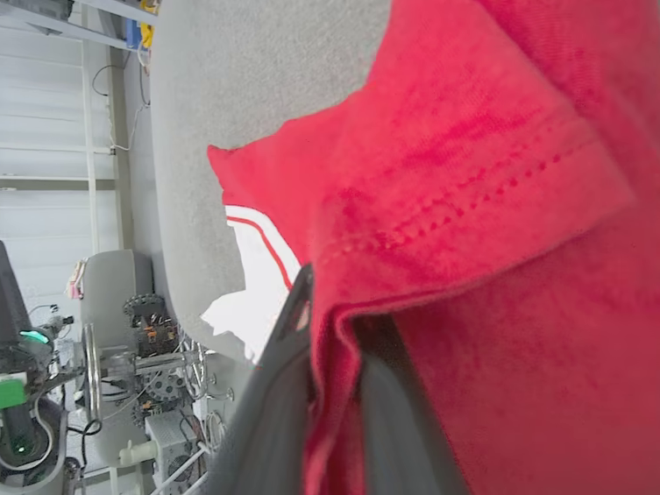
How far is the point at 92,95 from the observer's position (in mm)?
3236

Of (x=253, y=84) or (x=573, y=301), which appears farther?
(x=253, y=84)

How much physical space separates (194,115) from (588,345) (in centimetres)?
37.0

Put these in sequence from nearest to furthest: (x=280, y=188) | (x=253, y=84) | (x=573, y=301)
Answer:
(x=573, y=301), (x=280, y=188), (x=253, y=84)

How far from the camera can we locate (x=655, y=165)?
0.325 ft

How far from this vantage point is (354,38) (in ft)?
0.674

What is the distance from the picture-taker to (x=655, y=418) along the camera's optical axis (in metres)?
0.105

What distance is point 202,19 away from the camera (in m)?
0.363

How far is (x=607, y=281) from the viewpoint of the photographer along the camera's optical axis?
107mm

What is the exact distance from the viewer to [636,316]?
11.0cm

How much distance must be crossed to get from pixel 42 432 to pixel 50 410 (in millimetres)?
18

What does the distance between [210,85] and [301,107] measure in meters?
0.145

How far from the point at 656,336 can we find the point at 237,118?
0.283 meters

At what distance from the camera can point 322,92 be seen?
0.229 metres

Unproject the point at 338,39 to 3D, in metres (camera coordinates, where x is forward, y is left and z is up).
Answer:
(0.214, -0.004, 0.105)

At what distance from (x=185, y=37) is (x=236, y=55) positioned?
5.14 inches

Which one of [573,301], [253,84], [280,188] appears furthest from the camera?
[253,84]

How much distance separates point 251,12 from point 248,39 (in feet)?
0.057

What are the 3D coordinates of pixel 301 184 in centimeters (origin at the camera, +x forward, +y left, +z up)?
(24.3, 1.6, 3.6)

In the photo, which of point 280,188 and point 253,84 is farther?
point 253,84

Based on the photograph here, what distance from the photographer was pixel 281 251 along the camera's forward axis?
0.875ft

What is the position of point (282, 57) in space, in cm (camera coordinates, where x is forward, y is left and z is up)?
(25.8, 2.9, 11.6)
